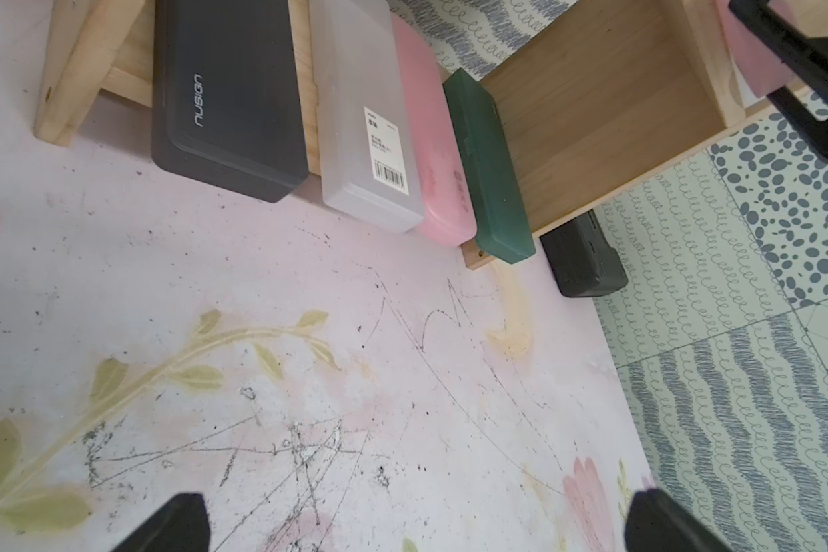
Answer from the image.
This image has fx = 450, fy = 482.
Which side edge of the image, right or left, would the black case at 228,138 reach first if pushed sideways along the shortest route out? left
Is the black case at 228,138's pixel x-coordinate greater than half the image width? no
